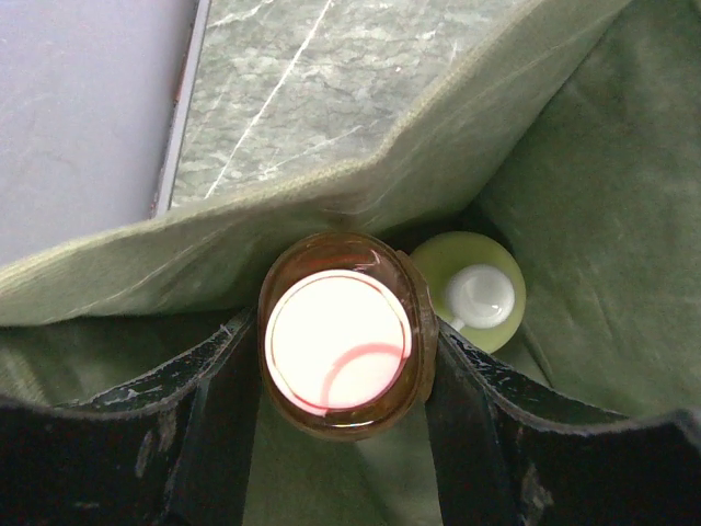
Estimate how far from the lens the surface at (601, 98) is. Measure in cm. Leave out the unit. 14.3
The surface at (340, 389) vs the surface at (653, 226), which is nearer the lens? surface at (340, 389)
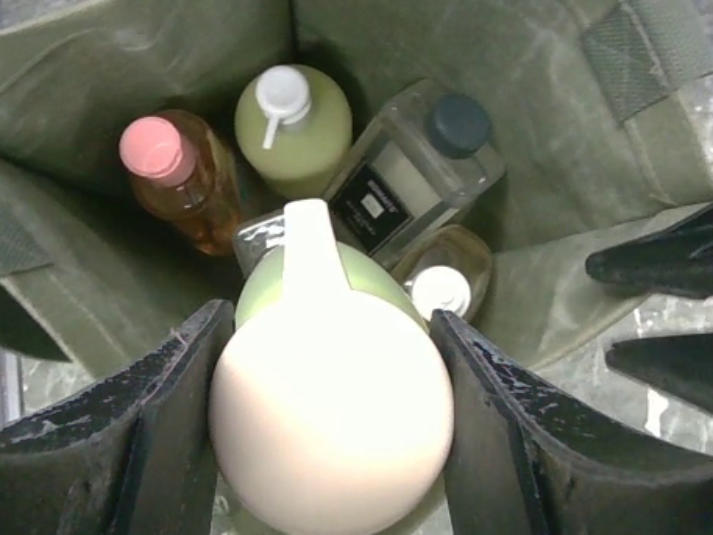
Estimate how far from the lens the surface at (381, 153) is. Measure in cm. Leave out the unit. 36.3
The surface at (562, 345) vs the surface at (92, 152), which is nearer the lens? surface at (562, 345)
